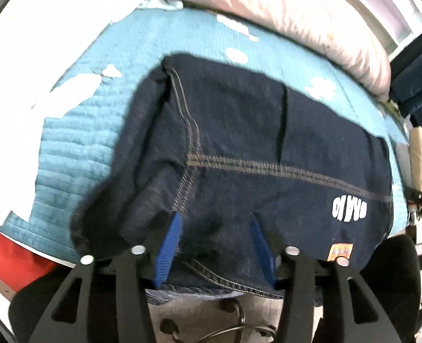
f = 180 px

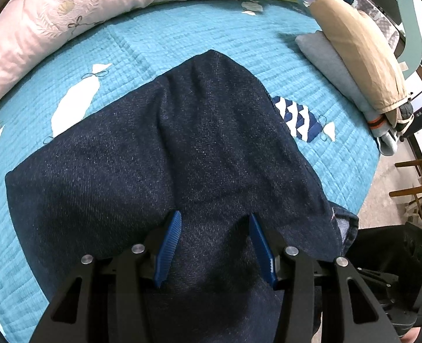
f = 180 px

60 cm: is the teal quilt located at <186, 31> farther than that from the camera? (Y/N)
N

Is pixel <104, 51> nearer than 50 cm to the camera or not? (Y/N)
Y

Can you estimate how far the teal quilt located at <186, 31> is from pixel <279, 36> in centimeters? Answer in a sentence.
The direct distance between pixel <279, 36> and the teal quilt located at <186, 31> works out to 22.8 cm.

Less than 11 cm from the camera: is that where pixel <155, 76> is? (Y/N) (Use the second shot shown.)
N

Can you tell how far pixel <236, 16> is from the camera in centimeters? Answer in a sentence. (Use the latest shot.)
The camera sees pixel <236, 16> at a depth of 32.7 cm.

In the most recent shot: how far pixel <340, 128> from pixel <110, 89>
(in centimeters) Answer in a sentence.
Measured point to point, pixel <340, 128> and pixel <110, 89> are 37.9 cm apart.

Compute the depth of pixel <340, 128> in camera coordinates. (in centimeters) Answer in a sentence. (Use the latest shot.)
Judging by eye, pixel <340, 128> is 25.2 cm from the camera.

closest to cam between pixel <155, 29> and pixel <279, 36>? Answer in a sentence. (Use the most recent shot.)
Between pixel <155, 29> and pixel <279, 36>, the lens is nearest to pixel <155, 29>.

